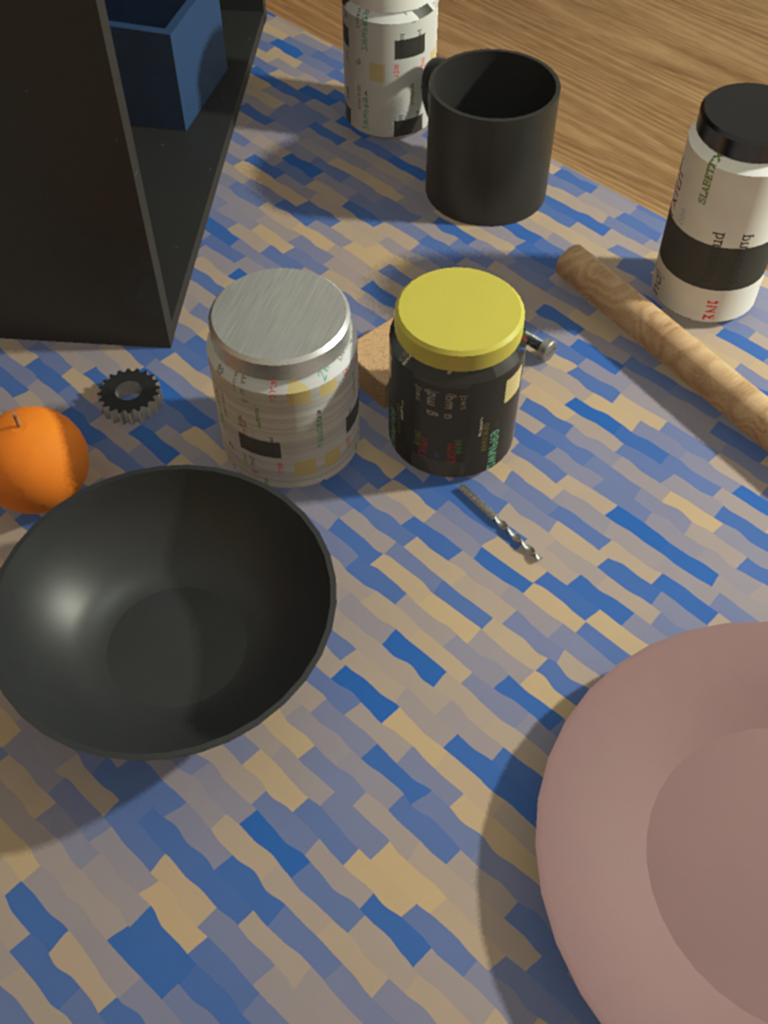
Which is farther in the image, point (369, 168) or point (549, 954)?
point (369, 168)

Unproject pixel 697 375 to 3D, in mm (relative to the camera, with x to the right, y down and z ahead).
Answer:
(193, -84, 663)

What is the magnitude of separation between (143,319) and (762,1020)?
51.4 cm

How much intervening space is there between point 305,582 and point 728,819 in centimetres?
23.5

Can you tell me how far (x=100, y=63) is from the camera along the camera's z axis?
0.548 meters

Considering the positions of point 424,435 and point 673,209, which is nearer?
point 424,435

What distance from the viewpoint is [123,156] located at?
1.940ft

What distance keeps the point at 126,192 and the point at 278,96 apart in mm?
323

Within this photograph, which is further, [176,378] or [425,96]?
[425,96]

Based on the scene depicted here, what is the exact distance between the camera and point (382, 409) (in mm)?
672

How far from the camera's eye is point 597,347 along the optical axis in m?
0.706

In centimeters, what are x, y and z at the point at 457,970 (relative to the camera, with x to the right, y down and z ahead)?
(3.2, 20.0, 47.0)

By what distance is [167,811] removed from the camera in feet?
1.687

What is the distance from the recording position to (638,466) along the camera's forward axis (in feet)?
2.113

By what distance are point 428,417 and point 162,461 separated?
0.167m

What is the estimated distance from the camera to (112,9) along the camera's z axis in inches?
34.12

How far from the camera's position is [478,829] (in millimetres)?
509
